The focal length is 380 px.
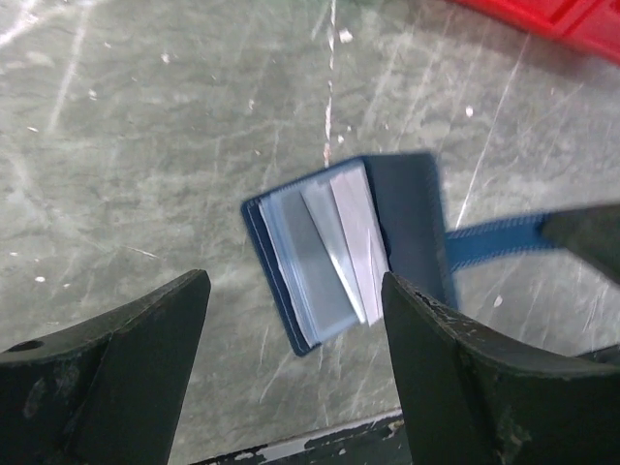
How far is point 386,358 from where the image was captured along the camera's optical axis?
275 mm

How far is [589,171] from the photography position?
353 millimetres

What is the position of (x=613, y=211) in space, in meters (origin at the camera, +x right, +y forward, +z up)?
(0.130, 0.161, 0.010)

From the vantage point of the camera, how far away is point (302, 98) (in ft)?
0.718

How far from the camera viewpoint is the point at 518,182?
1.021 ft

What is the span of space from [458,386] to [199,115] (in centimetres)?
17.4

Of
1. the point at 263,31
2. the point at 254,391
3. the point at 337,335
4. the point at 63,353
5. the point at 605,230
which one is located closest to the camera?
the point at 63,353

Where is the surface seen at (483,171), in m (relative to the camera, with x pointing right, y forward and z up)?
(0.135, 0.291, 0.049)

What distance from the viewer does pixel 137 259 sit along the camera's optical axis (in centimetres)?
19.3

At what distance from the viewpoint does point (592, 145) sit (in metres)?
0.349

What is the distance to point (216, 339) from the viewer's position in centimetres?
21.7

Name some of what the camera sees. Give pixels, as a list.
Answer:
- navy card holder (412, 208)

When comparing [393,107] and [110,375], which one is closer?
[110,375]

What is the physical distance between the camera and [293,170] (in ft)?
0.731

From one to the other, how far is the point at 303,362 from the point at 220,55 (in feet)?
0.616

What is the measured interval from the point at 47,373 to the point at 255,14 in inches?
7.81

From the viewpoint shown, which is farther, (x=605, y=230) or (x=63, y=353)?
(x=605, y=230)

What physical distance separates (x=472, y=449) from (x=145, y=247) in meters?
0.170
